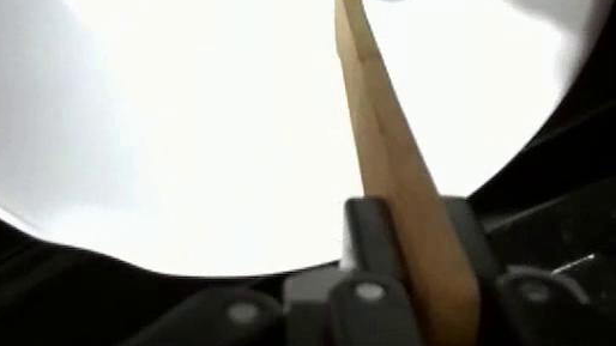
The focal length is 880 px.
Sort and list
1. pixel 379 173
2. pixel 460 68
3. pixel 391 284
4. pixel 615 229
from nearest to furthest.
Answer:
pixel 391 284 → pixel 379 173 → pixel 615 229 → pixel 460 68

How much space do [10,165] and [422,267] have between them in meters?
0.265

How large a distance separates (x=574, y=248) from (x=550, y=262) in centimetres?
1.1

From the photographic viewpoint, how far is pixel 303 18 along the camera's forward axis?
1.424ft

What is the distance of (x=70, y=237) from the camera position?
0.377 meters

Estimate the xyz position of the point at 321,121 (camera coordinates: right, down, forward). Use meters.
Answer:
(0.006, -0.025, 0.424)

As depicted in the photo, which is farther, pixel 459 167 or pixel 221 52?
pixel 221 52

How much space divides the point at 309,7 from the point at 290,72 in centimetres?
3.3

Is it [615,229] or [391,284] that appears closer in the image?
[391,284]

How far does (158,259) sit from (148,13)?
127mm

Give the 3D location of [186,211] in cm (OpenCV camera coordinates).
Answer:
(-5.7, 1.8, 40.6)

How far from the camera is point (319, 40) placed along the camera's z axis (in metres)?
0.432

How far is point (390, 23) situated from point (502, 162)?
0.279 ft

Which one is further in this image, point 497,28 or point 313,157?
point 313,157

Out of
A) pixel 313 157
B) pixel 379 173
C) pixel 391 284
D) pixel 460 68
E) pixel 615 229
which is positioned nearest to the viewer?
pixel 391 284

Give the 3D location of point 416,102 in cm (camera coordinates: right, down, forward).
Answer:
(4.9, -3.2, 40.2)

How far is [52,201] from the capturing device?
0.377 meters

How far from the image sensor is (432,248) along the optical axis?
147 mm

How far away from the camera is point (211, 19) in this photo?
439mm

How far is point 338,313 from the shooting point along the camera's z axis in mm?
124

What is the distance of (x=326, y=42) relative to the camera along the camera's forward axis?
1.414 ft

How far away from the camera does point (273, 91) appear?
0.433 m

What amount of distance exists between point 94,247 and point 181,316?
0.271m
